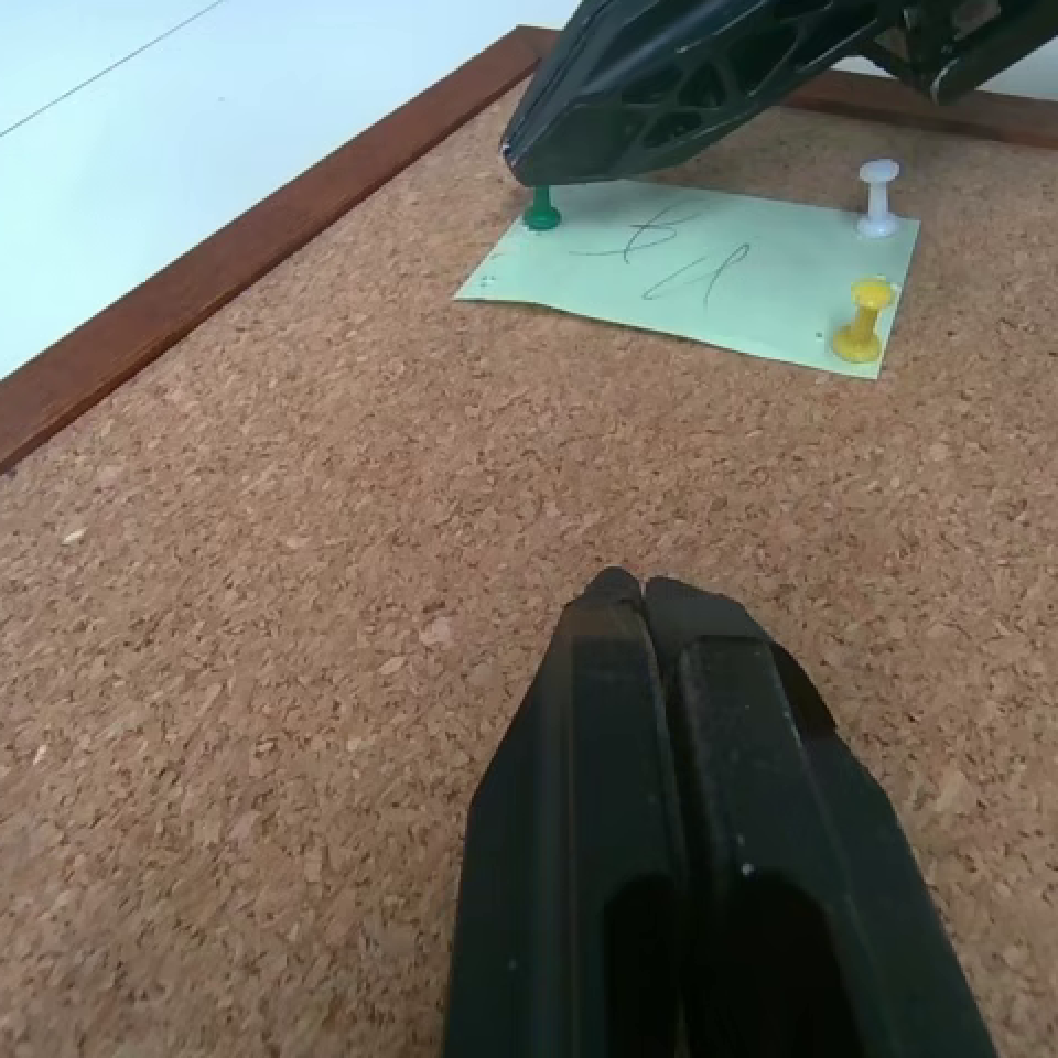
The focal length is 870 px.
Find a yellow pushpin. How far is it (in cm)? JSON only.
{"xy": [856, 342], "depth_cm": 13.7}
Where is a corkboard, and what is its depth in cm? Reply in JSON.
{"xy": [199, 677], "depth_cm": 10.6}
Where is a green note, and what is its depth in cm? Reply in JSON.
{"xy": [741, 274], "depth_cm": 15.3}
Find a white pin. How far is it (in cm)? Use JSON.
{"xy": [880, 221], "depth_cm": 15.9}
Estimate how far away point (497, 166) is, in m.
0.19
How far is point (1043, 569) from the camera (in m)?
0.11
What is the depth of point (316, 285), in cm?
16.1
